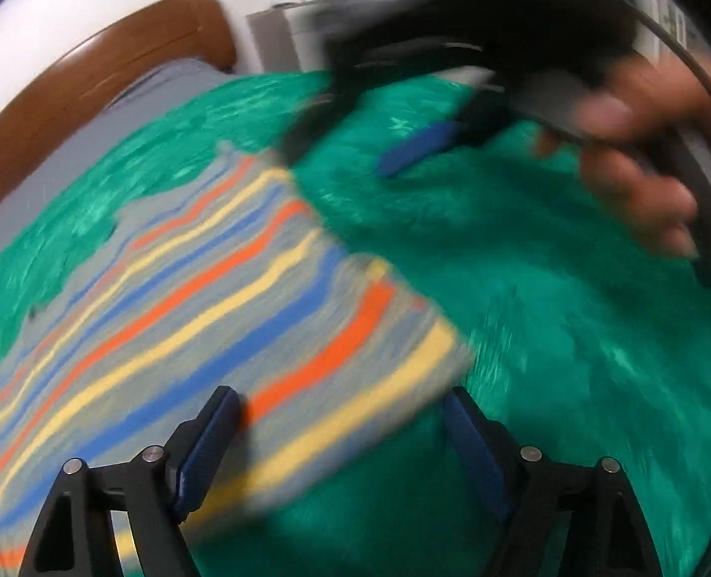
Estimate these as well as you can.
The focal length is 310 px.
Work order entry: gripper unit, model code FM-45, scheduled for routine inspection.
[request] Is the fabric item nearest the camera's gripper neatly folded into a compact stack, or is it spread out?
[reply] It is spread out rather than folded into a compact stack.
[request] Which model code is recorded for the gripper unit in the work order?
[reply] FM-45
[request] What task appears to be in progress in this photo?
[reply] Handling or folding a garment
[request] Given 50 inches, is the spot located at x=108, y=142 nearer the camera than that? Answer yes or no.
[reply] yes
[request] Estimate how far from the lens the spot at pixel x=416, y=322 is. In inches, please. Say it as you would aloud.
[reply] five inches
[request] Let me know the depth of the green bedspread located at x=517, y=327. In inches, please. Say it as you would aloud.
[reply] five inches
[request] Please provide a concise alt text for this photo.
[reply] Two grippers, one of them held by a hand, are positioned around a striped fabric item on a green covering.
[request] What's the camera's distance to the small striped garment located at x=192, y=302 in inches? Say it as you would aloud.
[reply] six inches
